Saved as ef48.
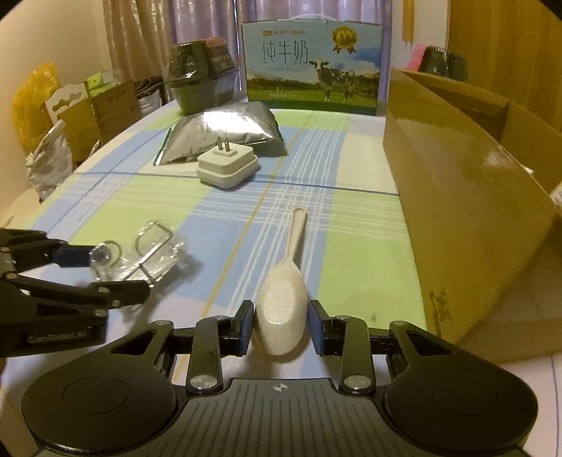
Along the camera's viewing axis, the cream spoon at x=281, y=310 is 13.2 cm out.
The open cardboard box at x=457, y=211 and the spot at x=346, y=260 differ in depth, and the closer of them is the open cardboard box at x=457, y=211.
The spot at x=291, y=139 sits 37.8 cm from the camera.
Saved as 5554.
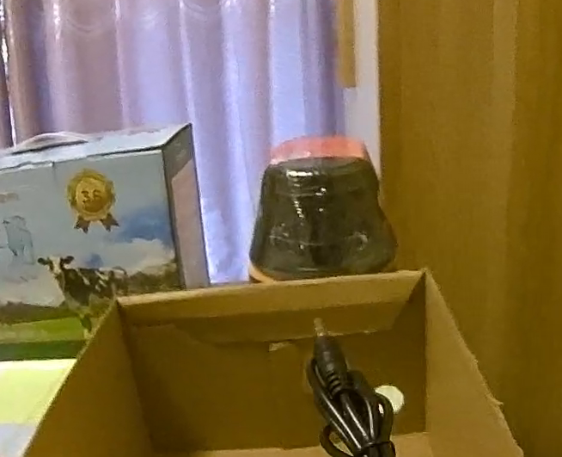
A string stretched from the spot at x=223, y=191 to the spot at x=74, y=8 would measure 58.1 cm.
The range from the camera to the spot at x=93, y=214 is 55.6 cm.
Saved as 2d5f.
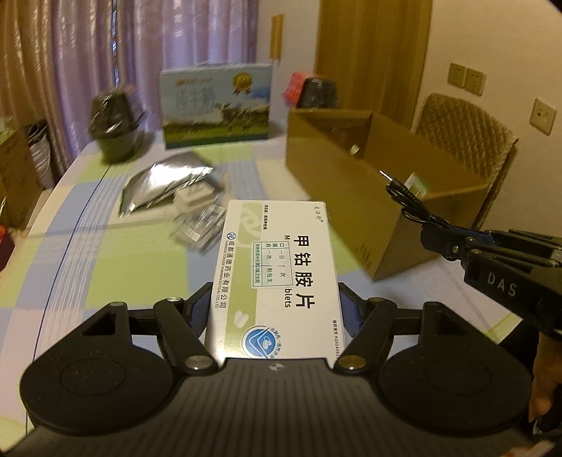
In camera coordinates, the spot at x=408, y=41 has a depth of 71.4 cm.
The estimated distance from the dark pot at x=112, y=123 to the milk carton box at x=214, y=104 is 24.0 cm.
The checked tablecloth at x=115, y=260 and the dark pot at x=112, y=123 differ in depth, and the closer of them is the checked tablecloth.
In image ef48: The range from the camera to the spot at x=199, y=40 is 40.2 cm.
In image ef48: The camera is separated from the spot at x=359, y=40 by 35.4 cm.
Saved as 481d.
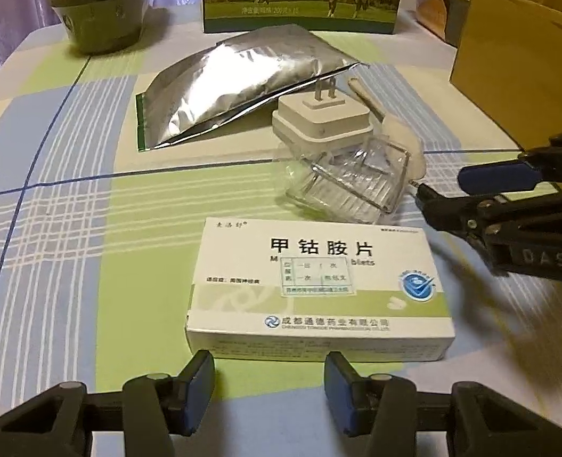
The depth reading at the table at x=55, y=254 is 20.8 cm.
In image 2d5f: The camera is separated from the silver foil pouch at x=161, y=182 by 41.4 cm.
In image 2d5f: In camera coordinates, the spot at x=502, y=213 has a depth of 63.1 cm.
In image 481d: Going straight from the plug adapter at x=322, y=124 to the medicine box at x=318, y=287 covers 13.0 cm.
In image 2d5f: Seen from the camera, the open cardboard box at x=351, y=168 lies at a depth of 31.5 cm.
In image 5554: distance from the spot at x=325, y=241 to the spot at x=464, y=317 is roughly 32.5 cm
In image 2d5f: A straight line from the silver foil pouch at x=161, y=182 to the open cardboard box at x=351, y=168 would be 30.5 cm long.
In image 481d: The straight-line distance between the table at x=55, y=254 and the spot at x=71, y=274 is 2.1 cm.
